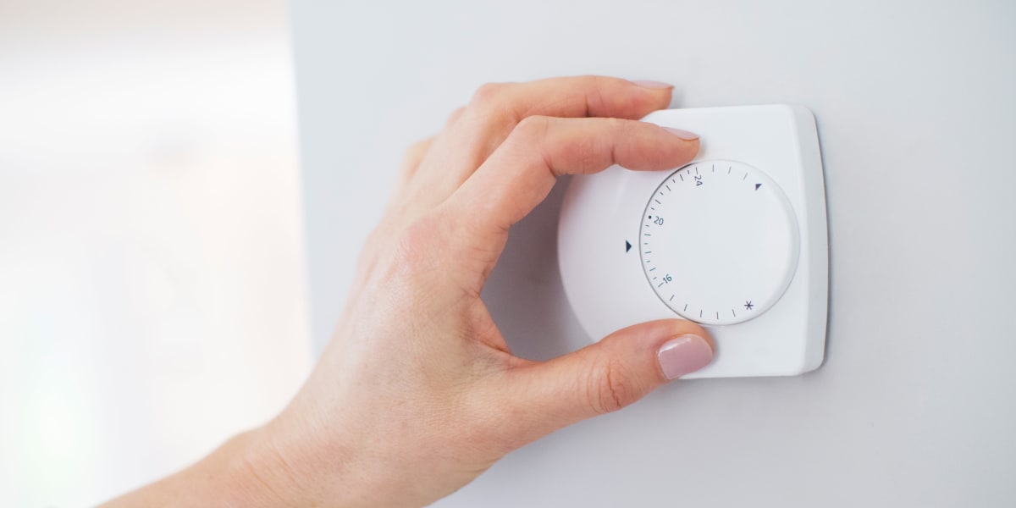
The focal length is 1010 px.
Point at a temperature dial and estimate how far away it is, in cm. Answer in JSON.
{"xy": [718, 242], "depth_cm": 29.8}
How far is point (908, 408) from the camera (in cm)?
29.4
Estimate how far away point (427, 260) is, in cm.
31.0
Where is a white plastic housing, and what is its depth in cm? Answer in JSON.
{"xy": [710, 240], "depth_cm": 29.9}
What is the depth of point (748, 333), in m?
0.30
